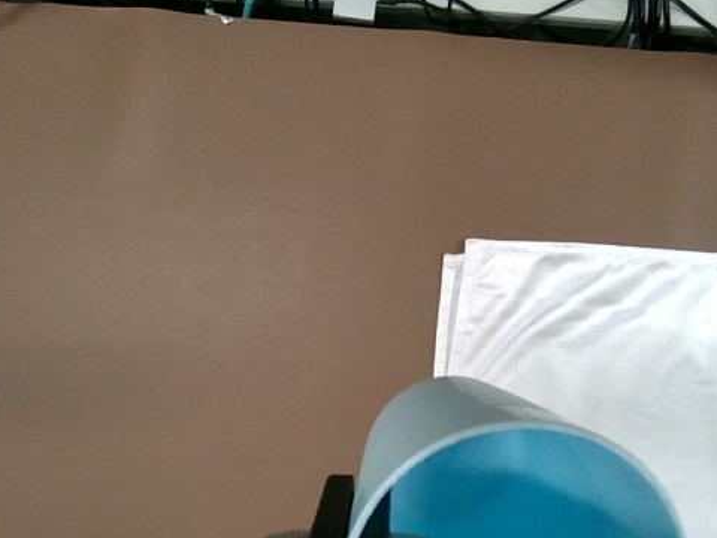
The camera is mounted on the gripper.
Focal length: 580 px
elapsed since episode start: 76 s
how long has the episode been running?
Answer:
76 s
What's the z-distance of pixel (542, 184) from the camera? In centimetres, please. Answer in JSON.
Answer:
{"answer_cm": 53.2}
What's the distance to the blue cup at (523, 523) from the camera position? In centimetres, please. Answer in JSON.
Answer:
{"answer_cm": 18.8}
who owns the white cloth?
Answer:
The photo can't show who owns it.
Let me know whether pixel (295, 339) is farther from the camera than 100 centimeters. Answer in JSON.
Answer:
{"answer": false}
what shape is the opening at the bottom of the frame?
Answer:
It's round, though the bottom of it is cut off by the frame.
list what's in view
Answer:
A blue cup, a folded white cloth, a brown surface, black gripper parts and some cables along the top edge.
